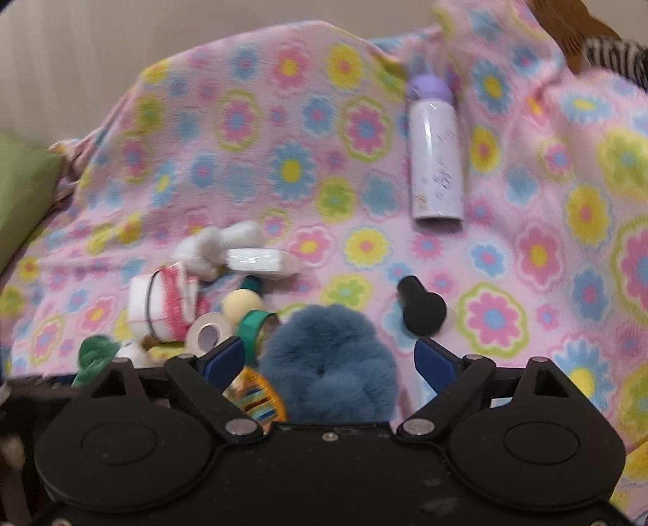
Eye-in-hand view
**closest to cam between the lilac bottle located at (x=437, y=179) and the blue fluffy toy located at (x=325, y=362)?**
Looks like the blue fluffy toy.

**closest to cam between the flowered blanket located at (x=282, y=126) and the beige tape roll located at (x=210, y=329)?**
Looks like the beige tape roll.

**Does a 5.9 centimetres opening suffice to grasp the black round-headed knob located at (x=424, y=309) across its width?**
Yes.

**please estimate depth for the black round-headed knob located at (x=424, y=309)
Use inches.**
It's roughly 9.3 inches from the lens.

